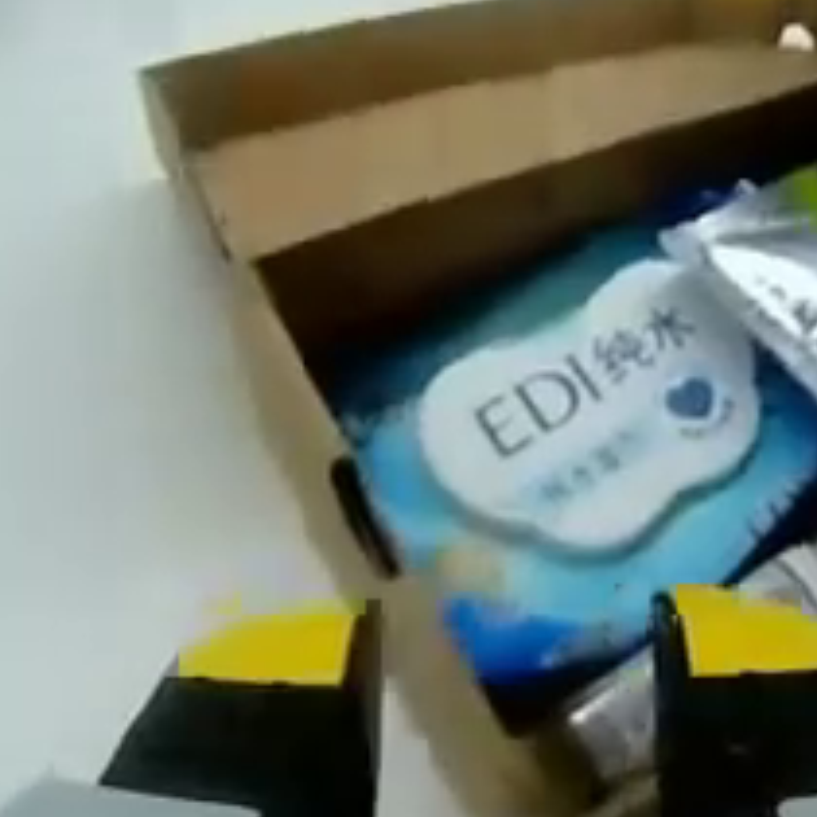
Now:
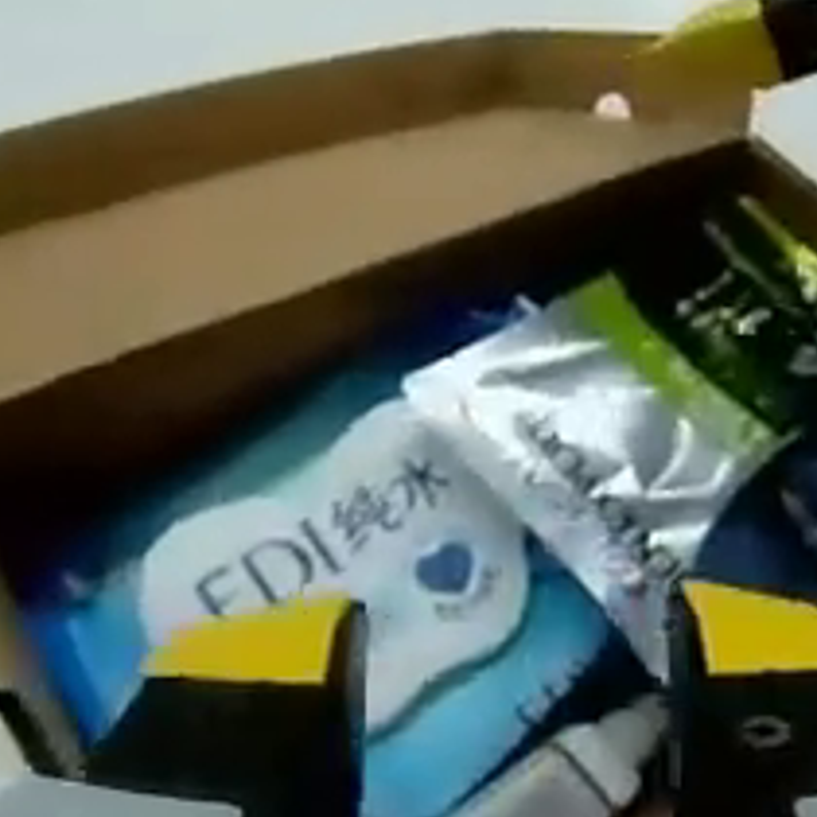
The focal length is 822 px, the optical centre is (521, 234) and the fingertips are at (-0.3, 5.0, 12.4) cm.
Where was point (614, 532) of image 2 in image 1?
out of view
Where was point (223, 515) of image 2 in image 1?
[496, 353]
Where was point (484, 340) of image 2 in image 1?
[714, 211]
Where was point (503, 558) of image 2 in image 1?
[738, 391]
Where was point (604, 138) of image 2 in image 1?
[795, 58]
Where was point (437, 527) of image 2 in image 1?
[683, 363]
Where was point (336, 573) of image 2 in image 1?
[595, 403]
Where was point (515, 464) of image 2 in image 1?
[753, 303]
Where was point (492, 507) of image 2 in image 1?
[732, 344]
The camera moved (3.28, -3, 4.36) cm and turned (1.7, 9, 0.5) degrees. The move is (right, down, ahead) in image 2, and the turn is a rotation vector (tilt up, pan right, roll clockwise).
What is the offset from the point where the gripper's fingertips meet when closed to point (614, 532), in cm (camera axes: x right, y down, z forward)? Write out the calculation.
Same point in image 1: out of view, so can't triangulate
Estimated depth ≈ 19.4 cm
Right of the camera ≈ 2.3 cm
Down from the camera ≈ 7.4 cm
From the fingertips = (right, down, depth) - fingertips = (2.3, 7.4, 19.4) - (-0.3, 5.0, 12.4) = (2.6, 2.4, 7.0) cm
Between the fingers? no
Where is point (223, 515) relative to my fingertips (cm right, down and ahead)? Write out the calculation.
Same point in image 1: (496, 353)
Lens distortion: too large to triangulate
Estimated depth ≈ 19.7 cm
Right of the camera ≈ -7.8 cm
Down from the camera ≈ 7.4 cm
From the fingertips = (right, down, depth) - fingertips = (-7.8, 7.4, 19.7) - (-0.3, 5.0, 12.4) = (-7.5, 2.4, 7.3) cm
Between the fingers? no
